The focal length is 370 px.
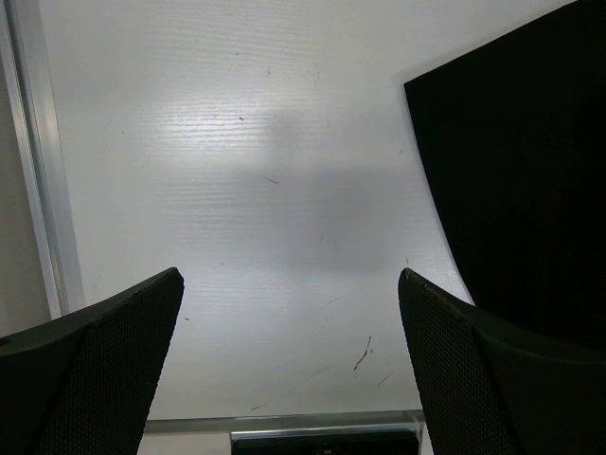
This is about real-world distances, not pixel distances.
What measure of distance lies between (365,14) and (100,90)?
0.221 m

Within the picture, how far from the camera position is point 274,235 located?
13.21 inches

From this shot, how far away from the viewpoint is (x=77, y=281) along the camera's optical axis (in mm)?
337

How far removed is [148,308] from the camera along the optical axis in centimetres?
11.5

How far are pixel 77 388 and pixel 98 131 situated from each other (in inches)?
10.99

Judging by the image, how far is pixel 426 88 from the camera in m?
0.309

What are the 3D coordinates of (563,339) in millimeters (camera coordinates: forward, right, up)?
(378, 268, -112)

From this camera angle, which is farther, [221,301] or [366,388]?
[366,388]

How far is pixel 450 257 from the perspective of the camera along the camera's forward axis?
352 millimetres

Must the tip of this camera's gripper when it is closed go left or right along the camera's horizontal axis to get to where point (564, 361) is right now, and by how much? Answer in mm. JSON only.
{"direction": "right", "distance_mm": 45}

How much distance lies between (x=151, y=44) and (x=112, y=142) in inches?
3.36

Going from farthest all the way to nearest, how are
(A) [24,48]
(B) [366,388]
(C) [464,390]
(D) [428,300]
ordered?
1. (B) [366,388]
2. (A) [24,48]
3. (D) [428,300]
4. (C) [464,390]

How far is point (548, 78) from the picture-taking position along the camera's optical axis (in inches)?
12.24

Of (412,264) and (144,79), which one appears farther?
(412,264)

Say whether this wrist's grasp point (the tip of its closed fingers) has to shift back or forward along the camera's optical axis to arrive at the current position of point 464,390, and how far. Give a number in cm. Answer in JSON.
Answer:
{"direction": "back", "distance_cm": 6.3}

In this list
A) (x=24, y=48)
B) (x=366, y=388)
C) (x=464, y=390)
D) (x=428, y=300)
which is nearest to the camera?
(x=464, y=390)

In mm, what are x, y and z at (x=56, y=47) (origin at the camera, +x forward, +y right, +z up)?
(287, -192, 143)

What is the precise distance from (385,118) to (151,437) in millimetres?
383

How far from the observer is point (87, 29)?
28.5 cm

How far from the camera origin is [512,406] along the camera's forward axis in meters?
0.066

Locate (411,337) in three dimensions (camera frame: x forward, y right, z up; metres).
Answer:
(0.127, 0.037, -0.037)

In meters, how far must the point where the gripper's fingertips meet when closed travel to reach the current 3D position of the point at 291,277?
0.199

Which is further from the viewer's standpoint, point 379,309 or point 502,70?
point 379,309

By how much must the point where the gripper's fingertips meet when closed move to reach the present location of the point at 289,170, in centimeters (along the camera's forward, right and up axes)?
(17.2, -0.6, 6.9)

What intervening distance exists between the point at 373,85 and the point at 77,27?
0.237 metres

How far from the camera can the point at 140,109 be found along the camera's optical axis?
30.2 centimetres

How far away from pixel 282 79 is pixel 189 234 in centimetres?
15.5
